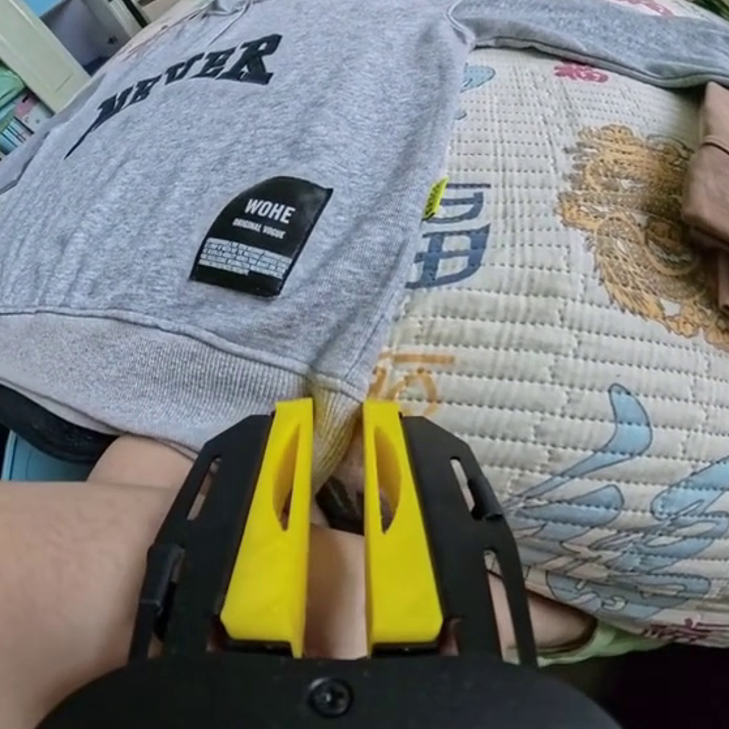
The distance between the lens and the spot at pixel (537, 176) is twenty-three centimetres.
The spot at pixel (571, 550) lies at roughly nineteen centimetres from the camera.
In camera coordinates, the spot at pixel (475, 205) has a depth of twenty-three centimetres.
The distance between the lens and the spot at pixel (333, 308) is twenty centimetres.
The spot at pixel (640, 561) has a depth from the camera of seventeen centimetres.
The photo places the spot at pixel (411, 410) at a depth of twenty centimetres.
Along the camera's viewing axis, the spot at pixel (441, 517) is eight centimetres out.
